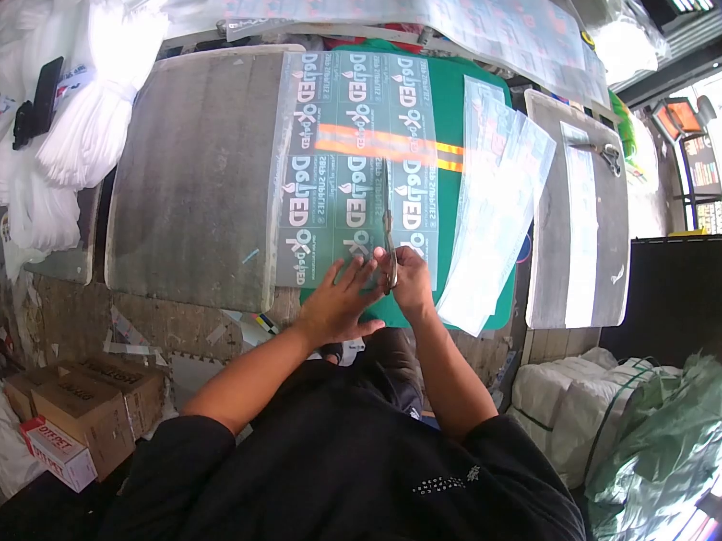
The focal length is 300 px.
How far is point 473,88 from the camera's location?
20.06 inches

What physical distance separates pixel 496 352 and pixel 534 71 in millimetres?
1324

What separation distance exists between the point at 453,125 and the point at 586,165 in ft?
1.270

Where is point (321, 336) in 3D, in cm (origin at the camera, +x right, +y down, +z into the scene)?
(-6.1, 10.5, 45.7)

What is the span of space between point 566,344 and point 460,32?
193.4cm

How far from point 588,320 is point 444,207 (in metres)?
0.480

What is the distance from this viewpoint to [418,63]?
0.498 metres

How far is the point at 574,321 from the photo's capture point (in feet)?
1.840

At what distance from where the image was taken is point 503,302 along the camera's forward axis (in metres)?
0.538

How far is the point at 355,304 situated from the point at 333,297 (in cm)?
3.7

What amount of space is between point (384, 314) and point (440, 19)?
650mm

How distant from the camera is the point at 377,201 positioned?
0.499 meters

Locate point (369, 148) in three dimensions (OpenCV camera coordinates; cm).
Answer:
(1.7, -21.6, 49.3)

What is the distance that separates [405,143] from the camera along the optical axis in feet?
1.635

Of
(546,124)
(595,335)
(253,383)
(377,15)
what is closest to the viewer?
(253,383)

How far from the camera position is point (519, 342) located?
55.99 inches

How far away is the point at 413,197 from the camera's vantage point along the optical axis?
507 millimetres

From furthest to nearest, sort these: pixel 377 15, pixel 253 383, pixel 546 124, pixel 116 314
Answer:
pixel 116 314, pixel 546 124, pixel 377 15, pixel 253 383

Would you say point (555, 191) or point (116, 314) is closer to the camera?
point (555, 191)

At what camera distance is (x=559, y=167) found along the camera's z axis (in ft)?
1.770

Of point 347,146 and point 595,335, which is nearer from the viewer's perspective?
point 347,146

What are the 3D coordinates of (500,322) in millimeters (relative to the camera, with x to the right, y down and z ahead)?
(283, 106, 544)

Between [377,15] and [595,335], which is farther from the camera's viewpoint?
[595,335]
